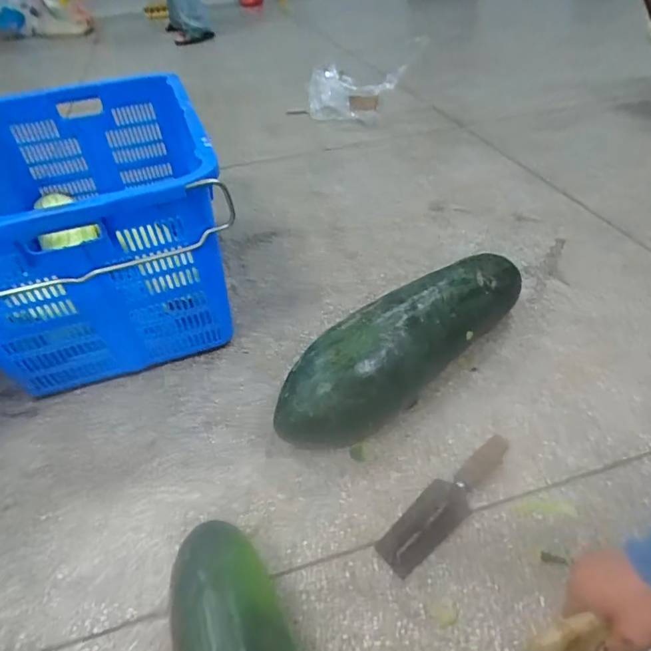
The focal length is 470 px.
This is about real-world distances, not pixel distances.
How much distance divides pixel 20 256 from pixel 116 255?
0.123 meters

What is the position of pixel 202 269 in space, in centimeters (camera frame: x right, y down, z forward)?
(-20.5, -9.4, 78.3)

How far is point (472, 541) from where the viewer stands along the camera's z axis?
24.92 inches

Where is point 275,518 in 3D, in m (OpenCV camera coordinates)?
(-0.070, 0.273, 0.664)

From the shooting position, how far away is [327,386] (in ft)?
2.244

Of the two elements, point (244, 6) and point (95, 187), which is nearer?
point (95, 187)

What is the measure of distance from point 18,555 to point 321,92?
51.73 inches

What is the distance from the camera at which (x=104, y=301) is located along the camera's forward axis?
2.476 feet

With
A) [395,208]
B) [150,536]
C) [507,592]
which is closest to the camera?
[507,592]

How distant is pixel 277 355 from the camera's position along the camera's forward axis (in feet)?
2.945

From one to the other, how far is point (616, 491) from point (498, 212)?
2.410ft

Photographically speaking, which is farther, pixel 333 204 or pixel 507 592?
pixel 333 204

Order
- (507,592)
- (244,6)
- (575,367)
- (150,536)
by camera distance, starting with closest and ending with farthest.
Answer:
1. (507,592)
2. (150,536)
3. (575,367)
4. (244,6)

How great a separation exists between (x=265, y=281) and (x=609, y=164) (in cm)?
108.2

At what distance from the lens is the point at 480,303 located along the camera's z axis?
2.590 feet

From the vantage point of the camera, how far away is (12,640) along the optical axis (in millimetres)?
570

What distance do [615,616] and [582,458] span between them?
1.111ft

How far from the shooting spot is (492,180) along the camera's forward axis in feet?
4.218

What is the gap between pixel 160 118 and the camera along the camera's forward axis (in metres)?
1.077

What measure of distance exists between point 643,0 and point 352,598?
7.406 ft

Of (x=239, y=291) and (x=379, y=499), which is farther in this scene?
(x=239, y=291)

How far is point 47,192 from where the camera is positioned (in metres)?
1.136

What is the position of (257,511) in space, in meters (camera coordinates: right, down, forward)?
(-0.097, 0.266, 0.671)
